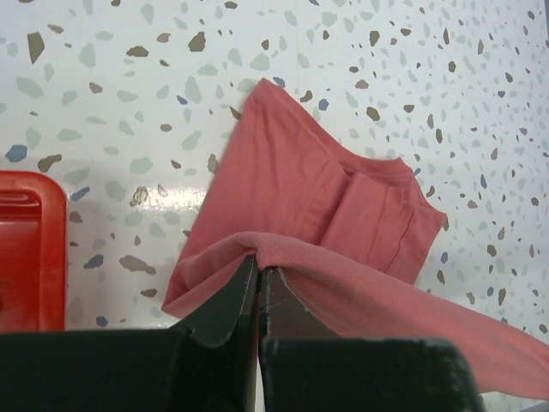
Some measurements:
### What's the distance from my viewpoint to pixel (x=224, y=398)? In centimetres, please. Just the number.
5.9

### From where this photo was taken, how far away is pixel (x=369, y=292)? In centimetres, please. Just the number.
15.1

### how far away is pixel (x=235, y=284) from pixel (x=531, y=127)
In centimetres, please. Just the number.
63.1

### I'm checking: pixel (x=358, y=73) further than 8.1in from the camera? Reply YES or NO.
YES

